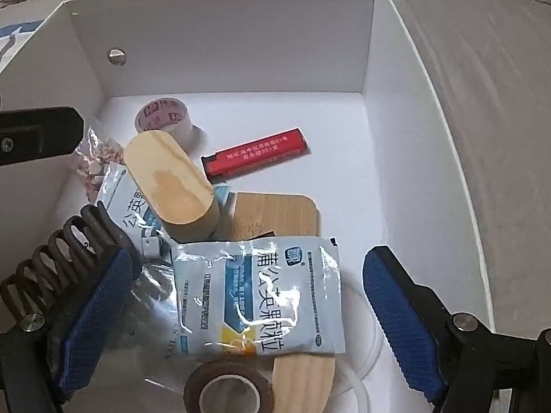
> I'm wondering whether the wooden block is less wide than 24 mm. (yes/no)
No.
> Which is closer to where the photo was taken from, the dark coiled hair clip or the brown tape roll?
brown tape roll
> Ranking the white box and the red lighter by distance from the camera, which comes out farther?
red lighter
